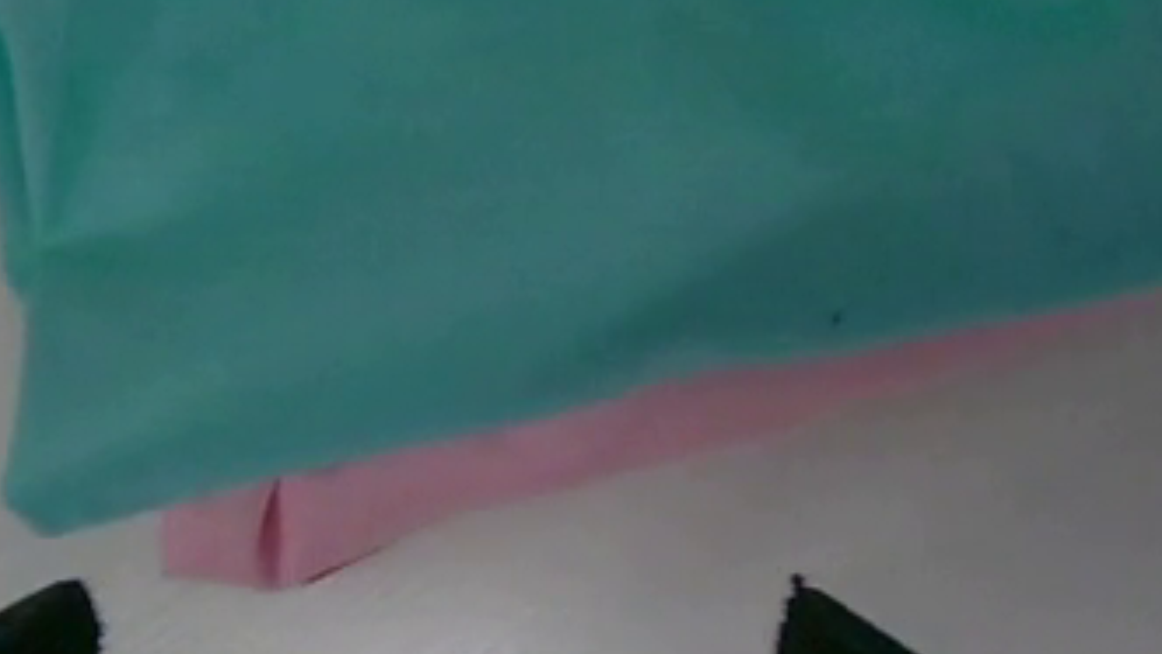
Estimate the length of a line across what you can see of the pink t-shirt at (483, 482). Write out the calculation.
Physical size ~ 19.5 cm
Edges: (164, 562), (1054, 342)
Apparent size = sqrt((1054 - 164)**2 + (562 - 342)**2) = 917 px
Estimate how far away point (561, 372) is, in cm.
22.1
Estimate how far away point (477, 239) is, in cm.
21.7
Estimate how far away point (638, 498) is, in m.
0.313
